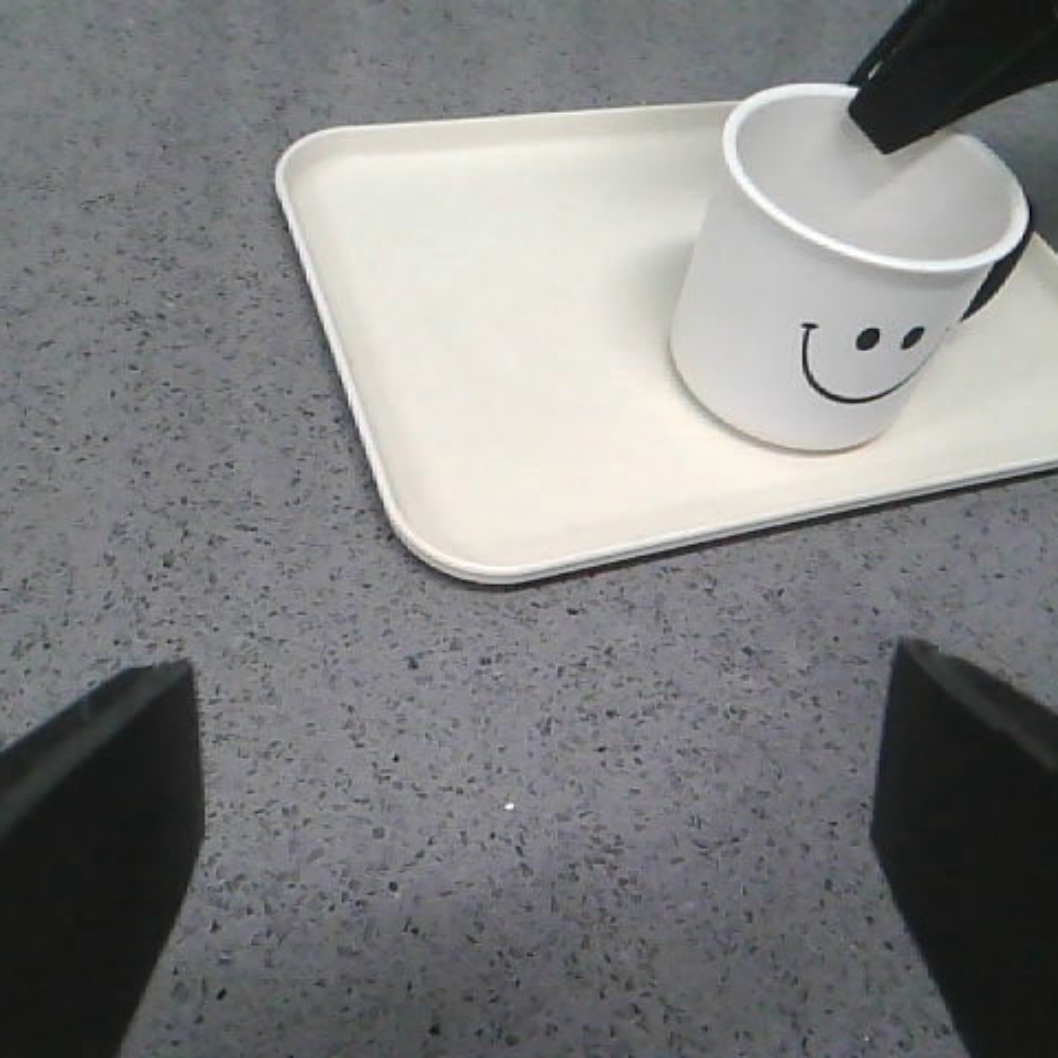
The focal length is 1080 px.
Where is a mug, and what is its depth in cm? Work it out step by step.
Position in the image: (845, 254)
Endpoints: (703, 221), (956, 325)
Span in the image = √((956 - 703)² + (325 - 221)²) = 274 px
Physical span ≈ 8.3 cm
Distance from the camera = focal length · physical span / span in the image = 1080 · 8.3 / 274 = 32.7 cm
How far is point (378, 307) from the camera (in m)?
0.383
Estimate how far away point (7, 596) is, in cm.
29.1
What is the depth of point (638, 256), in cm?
42.4
